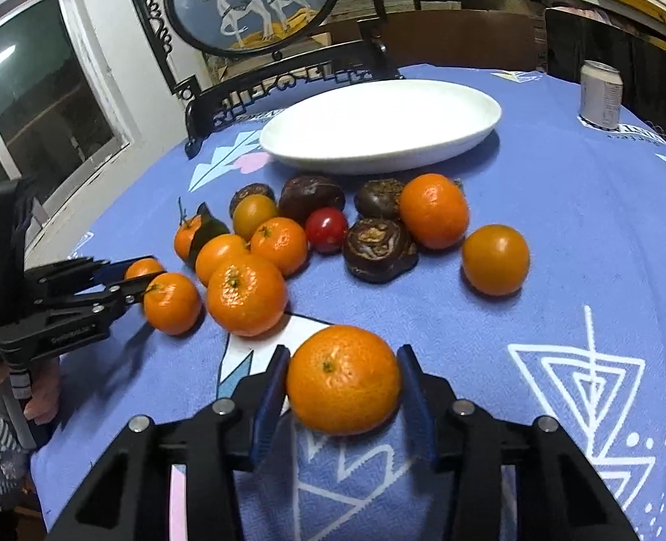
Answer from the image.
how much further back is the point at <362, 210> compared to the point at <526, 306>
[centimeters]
Roughly 5.9 centimeters farther from the camera.

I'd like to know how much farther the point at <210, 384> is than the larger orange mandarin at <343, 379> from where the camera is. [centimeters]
5.2 centimeters behind.

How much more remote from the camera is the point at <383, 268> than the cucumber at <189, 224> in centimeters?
This image doesn't seem to have a cucumber in it.

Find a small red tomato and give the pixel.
<326, 229>

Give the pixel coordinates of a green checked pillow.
I can't see the green checked pillow here.

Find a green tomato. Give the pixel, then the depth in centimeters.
I can't tell, because I don't see any green tomato.

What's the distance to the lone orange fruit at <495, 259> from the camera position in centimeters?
Maybe 12.4 centimeters.

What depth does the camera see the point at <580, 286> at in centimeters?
12.4 centimeters from the camera.

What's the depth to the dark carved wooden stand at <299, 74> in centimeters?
43.4 centimeters.

